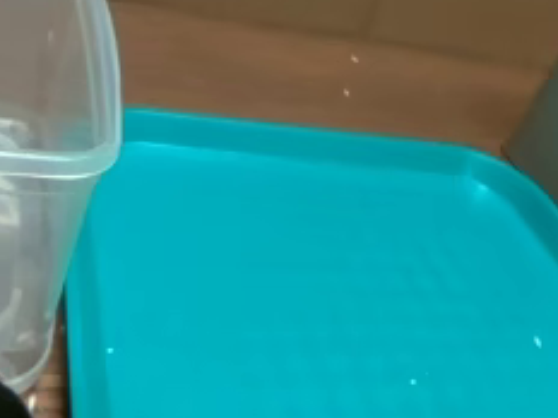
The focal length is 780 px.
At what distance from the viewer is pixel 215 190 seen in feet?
1.396

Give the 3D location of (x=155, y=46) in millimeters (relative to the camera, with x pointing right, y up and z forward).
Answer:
(-89, 116, 546)

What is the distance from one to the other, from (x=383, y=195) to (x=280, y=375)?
0.170 metres

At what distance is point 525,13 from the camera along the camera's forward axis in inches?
27.39

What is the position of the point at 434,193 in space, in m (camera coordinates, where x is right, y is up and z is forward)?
(0.095, 0.011, 0.492)

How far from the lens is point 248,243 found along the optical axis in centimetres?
39.8

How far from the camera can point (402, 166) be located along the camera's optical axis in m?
0.503

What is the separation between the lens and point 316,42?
640 mm

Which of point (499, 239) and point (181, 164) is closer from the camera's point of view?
point (181, 164)

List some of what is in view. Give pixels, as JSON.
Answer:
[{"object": "clear rectangular plastic tub", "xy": [92, 80]}]

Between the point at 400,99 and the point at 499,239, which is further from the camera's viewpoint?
the point at 400,99

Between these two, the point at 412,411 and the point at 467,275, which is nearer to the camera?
the point at 412,411

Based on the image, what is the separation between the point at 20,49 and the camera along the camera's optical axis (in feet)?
1.254

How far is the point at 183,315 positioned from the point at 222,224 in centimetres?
7.2

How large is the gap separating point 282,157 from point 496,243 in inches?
5.29

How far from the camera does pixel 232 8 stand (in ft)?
2.034

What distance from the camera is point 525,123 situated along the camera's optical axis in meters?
0.558

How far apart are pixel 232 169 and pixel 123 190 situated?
0.231 feet
